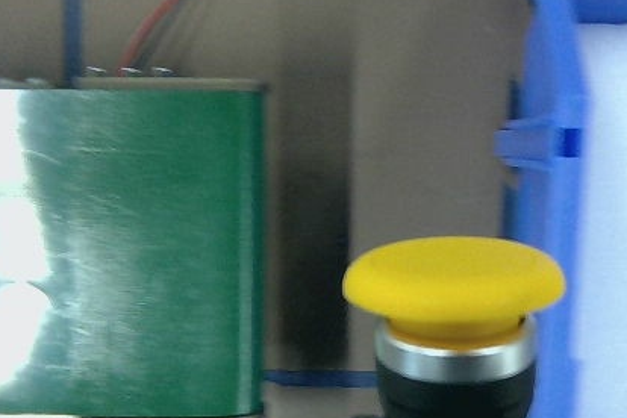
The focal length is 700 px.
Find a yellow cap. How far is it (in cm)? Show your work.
Pixel: (446, 291)
Opposite edges: (344, 292), (562, 292)
Span in the image = 562 − 344 = 218 px
Physical span ≈ 4.3 cm
Distance from the camera = focal length × physical span ÷ span in the image = 700 × 4.3 ÷ 218 = 13.8 cm
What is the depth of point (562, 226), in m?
0.251
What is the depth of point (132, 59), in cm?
37.2
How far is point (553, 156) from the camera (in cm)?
25.0
